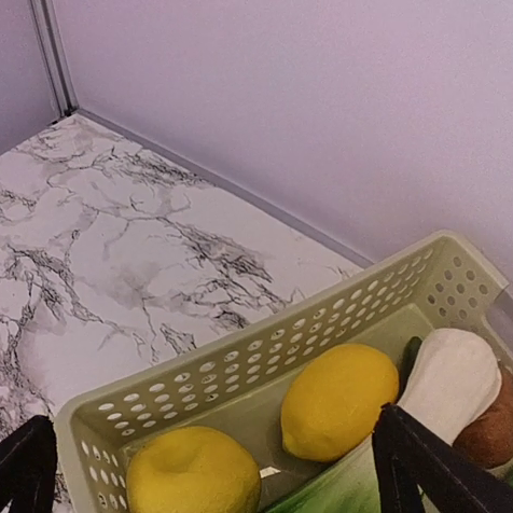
Numbering the items starting from the image's right edge, which gets number 1, the yellow lemon or the rounder yellow fruit near x=193, y=470?

the yellow lemon

With the camera held level facing south, which way from centre lies the yellow lemon, west or east?

west

